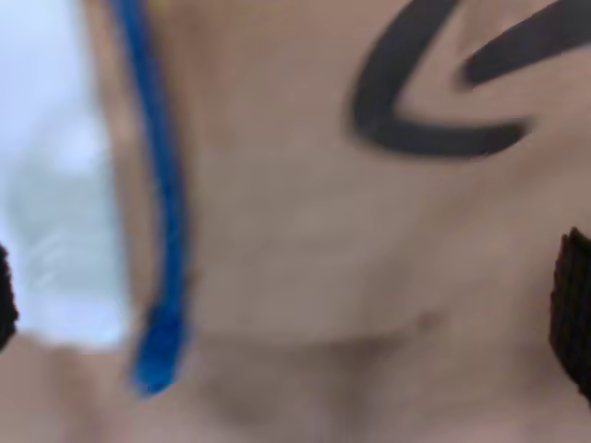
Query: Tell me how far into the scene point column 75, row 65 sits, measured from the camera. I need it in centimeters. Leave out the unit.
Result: 21.4
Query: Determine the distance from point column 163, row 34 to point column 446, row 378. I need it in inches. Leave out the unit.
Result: 7.6
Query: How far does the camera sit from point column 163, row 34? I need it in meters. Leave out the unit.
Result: 0.209
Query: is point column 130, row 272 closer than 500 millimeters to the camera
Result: Yep.
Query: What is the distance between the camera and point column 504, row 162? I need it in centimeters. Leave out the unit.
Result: 22.5
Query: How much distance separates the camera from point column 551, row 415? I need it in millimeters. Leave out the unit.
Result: 270
